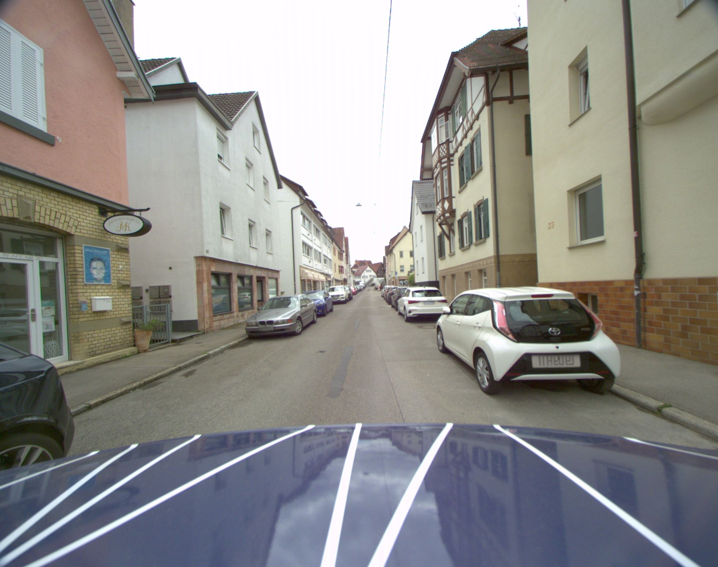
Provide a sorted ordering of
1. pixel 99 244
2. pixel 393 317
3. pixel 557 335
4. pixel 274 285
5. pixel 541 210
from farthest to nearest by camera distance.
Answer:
pixel 274 285 → pixel 393 317 → pixel 541 210 → pixel 99 244 → pixel 557 335

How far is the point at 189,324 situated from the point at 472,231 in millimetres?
12933

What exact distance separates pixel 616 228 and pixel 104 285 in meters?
11.4

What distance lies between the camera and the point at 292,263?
77.9ft

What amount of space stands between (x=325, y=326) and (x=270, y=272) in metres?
7.01

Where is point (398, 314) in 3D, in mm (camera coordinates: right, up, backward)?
(2061, -1589, -13823)

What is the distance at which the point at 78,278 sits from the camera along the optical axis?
19.2 ft

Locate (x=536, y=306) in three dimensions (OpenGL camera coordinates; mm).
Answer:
(2354, -302, -3536)

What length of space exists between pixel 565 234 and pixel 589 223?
4.61 ft

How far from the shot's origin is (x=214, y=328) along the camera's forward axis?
10657mm

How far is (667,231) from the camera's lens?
453 cm

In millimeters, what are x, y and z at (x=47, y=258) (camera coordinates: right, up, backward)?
(-7722, 621, -6703)

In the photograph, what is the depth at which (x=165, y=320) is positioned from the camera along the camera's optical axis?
27.8 feet

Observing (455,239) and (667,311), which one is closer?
(667,311)

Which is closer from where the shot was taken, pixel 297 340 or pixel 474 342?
pixel 474 342

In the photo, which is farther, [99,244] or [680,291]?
[99,244]

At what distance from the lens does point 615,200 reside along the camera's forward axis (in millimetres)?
5487

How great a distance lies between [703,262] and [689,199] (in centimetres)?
102

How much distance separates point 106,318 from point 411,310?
29.9 ft

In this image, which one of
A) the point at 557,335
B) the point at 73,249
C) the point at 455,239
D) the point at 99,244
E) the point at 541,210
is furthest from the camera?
the point at 455,239

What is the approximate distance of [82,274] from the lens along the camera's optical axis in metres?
5.94

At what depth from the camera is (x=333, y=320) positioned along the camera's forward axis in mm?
13547

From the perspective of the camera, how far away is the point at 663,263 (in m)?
4.58
